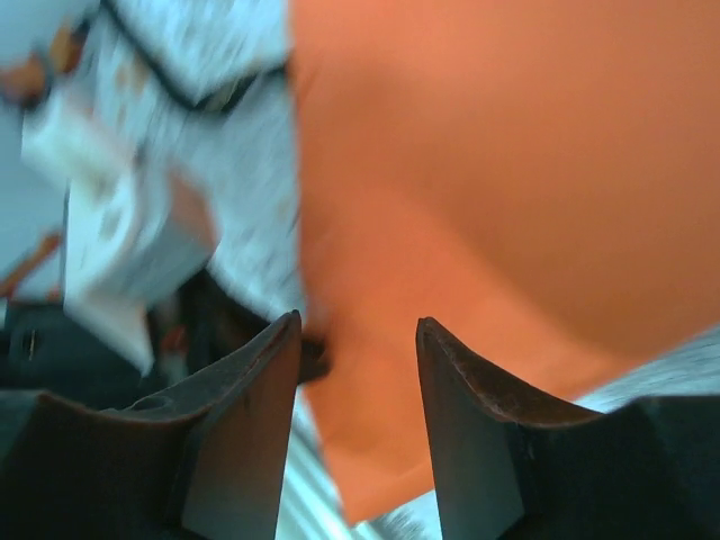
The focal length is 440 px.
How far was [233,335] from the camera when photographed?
215 millimetres

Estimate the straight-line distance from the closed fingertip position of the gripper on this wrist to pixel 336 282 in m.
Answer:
0.132

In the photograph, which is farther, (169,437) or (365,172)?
(365,172)

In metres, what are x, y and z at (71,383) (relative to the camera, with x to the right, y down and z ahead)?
(-0.123, 0.048, 0.185)

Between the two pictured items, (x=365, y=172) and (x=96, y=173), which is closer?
(x=96, y=173)

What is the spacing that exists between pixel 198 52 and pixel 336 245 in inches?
8.53

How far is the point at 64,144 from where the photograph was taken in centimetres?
14.5

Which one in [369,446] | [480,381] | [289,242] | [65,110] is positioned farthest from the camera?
[289,242]

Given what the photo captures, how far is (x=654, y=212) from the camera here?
0.168 meters

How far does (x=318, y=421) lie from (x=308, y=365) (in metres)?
0.040

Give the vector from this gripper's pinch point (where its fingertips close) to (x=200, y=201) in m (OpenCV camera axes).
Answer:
(-0.057, -0.043, 0.012)

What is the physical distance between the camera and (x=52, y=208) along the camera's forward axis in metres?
0.613

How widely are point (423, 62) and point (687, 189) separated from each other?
0.438 ft

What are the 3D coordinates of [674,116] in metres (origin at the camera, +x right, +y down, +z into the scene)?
(0.114, -0.056, 0.160)

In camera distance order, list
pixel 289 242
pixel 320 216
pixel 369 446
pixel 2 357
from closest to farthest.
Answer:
pixel 2 357
pixel 369 446
pixel 320 216
pixel 289 242

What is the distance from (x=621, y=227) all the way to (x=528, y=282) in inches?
1.76

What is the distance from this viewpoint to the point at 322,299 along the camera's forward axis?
0.290 meters

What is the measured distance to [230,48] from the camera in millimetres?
330

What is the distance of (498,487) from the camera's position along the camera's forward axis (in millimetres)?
62

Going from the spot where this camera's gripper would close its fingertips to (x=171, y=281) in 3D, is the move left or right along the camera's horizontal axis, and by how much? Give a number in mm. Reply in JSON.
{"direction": "left", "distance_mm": 67}

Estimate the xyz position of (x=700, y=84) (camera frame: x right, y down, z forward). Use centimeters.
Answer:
(11.9, -6.5, 15.5)

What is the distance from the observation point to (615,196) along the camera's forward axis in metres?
0.176

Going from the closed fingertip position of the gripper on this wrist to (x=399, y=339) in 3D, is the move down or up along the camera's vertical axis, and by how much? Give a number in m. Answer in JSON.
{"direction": "down", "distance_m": 0.021}

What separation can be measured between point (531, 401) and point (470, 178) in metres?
0.156

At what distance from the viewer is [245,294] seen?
35.0cm

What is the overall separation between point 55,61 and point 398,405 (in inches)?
22.73

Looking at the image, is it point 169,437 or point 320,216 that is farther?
point 320,216
